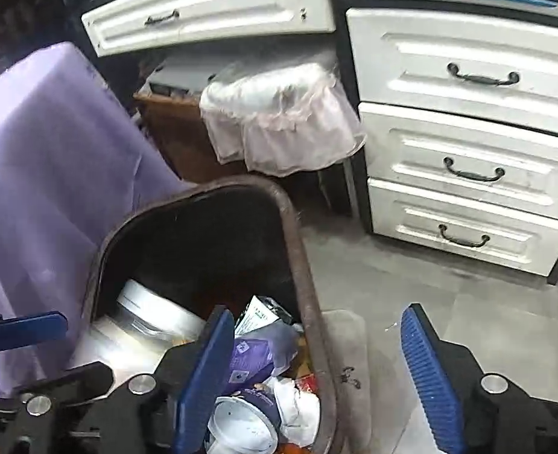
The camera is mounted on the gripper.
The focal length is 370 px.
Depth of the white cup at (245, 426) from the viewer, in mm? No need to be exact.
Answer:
Around 381 mm.
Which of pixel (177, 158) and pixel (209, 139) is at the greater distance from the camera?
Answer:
Pixel (177, 158).
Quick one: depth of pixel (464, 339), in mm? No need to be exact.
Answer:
Around 693 mm.
